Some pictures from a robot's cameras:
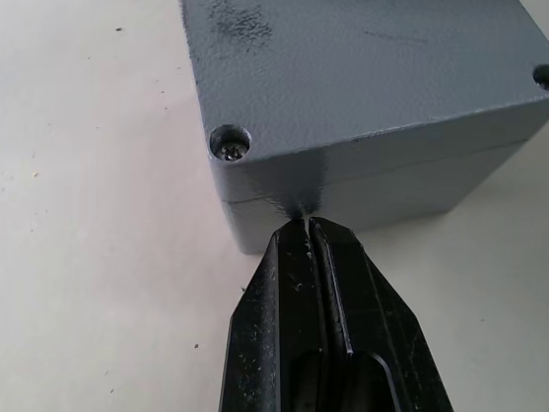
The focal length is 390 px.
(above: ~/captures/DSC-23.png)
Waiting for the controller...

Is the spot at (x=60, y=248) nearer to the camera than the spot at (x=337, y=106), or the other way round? the spot at (x=337, y=106)
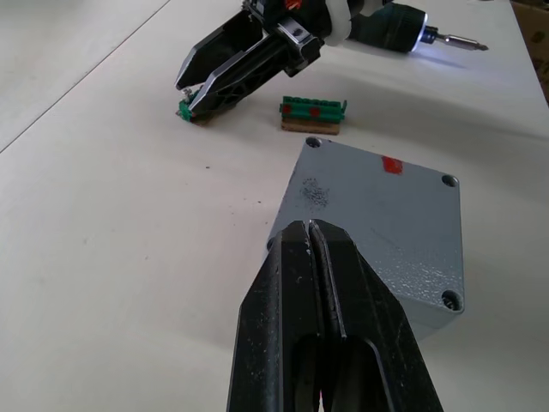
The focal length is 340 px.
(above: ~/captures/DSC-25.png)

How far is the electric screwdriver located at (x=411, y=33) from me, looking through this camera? 32.1 cm
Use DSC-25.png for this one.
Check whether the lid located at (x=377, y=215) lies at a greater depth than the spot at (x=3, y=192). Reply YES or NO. NO
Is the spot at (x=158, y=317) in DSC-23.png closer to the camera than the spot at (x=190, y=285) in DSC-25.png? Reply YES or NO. YES
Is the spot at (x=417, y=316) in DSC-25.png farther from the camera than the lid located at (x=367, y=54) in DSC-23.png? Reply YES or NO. YES
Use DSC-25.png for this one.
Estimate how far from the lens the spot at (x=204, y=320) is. 16.6 cm
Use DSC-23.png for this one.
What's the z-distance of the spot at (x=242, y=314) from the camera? 6.6 cm
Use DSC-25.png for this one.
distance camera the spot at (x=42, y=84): 26.2 cm
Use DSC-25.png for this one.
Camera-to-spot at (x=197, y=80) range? 25.8 cm
